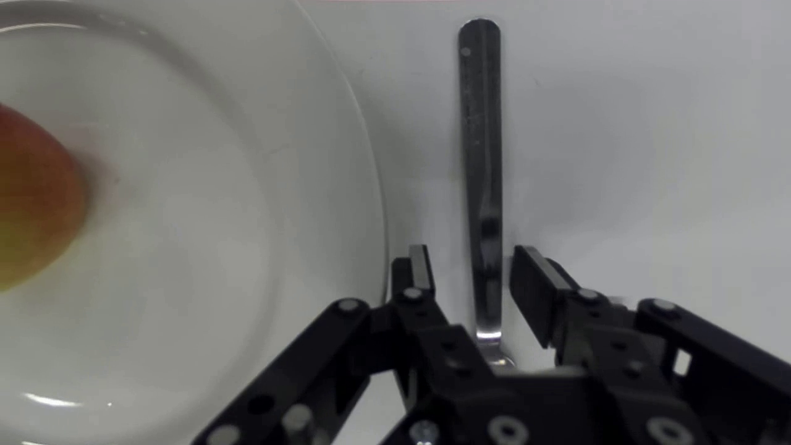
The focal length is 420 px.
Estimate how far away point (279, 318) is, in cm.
15.9
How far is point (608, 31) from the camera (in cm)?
15.8
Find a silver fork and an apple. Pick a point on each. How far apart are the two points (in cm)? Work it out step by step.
Silver fork: pixel (479, 34), depth ~ 15.8 cm
Apple: pixel (42, 187), depth ~ 13.3 cm
Difference across the image ~ 15.4 cm
Depth difference = 15.8 - 13.3 = 2.5 cm
Distance = sqrt(difference across the image**2 + depth difference**2) = sqrt(15.4**2 + 2.5**2) = 15.6 cm
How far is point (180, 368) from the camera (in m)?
0.168
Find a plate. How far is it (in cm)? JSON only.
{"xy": [188, 93], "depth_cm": 15.9}
